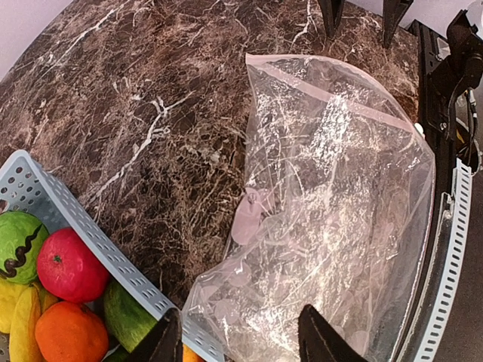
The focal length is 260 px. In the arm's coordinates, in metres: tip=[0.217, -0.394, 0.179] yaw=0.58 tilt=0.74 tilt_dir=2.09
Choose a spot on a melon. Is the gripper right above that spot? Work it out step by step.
Melon: pixel (19, 245)
Where the gripper would land: (231, 286)
Error right in the picture ≈ -0.205 m
Error up in the picture ≈ 0.026 m
Picture right, in the arm's axes = (cos(yaw), sin(yaw)) = (cos(0.58), sin(0.58)) = (0.836, 0.548)
Picture up, in the arm's axes = (-sin(yaw), cos(yaw)) = (-0.548, 0.836)
Move = error right × picture right + error up × picture up = -0.205 × (0.836, 0.548) + 0.026 × (-0.548, 0.836) = (-0.186, -0.091) m
Target = tip + move = (0.217, -0.394) + (-0.186, -0.091) = (0.031, -0.485) m
Length of the move = √((-0.186)² + (-0.091)²) = 0.207 m
Lined up (within 0.02 m)? 0.207 ≥ 0.02, so no
